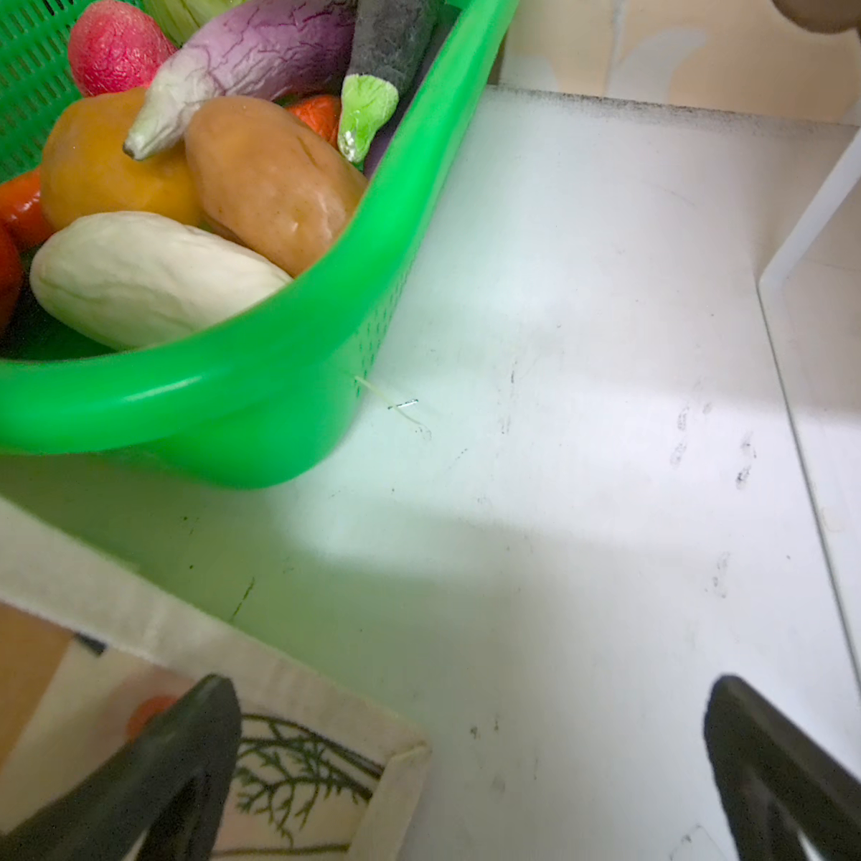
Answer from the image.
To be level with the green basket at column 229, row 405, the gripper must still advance 2.2cm.
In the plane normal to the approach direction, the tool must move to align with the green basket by 4.5cm to the left and 5.1cm up.
